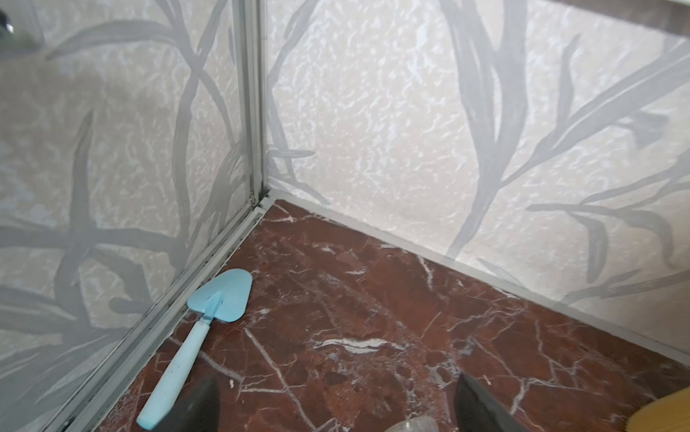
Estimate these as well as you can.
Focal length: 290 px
distance from camera to pixel [483, 260]?
53.3 cm
Less than 27 cm from the camera: is that where the pale blue trowel near [217, 301] is? Reply YES or NO.
NO
What's the camera's distance to pixel [353, 41]?
39.7 cm
